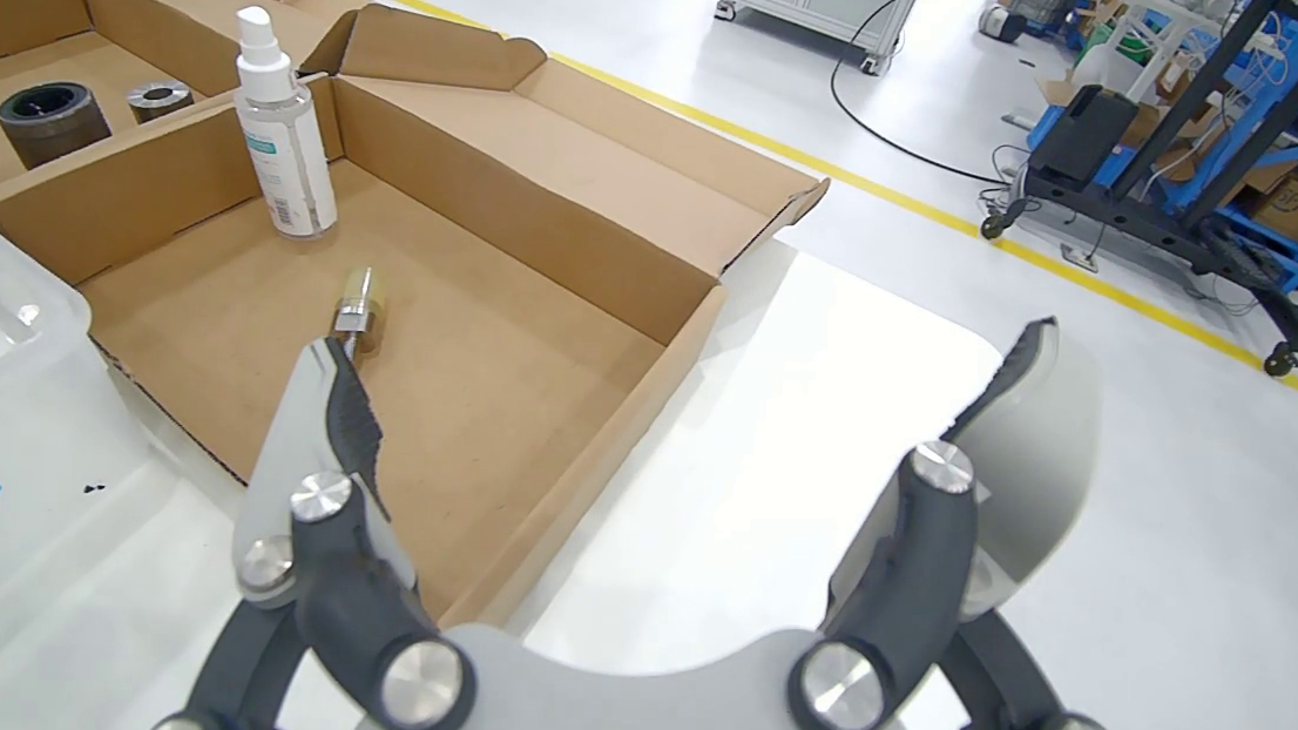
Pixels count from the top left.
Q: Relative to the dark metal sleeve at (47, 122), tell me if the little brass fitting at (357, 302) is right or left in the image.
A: Right.
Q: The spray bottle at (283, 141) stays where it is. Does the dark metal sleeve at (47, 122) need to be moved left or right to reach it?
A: Right.
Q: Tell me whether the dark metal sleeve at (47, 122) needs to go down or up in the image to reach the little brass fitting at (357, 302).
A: Down.
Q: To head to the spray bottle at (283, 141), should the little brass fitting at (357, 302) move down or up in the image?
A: Up.
